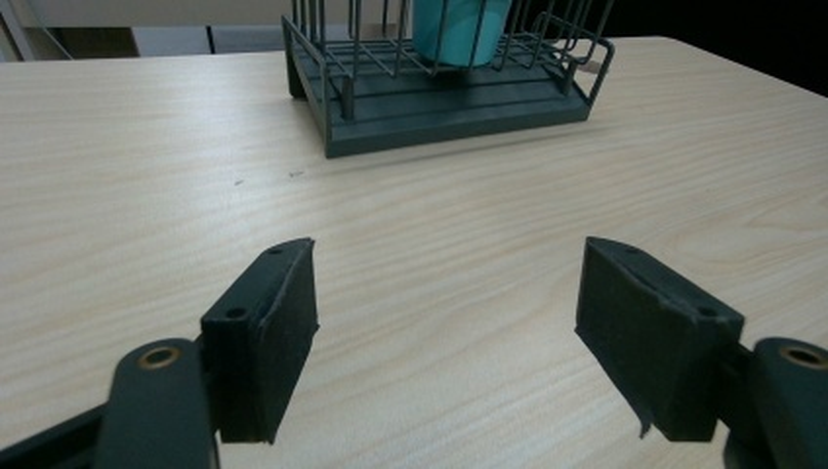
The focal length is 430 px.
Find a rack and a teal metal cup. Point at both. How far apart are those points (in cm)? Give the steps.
Rack: at (391, 100), depth ≈ 29.4 cm
Teal metal cup: at (455, 53), depth ≈ 28.6 cm
Offset in the image plane ≈ 5.3 cm
Depth offset = 29.4 - 28.6 = 0.8 cm
Distance = sqrt(offset in the image plane^2 + depth offset^2) = sqrt(5.3^2 + 0.8^2) = 5.4 cm
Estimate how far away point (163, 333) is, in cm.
16.4
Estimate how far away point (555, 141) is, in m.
0.325
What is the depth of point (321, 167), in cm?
26.1
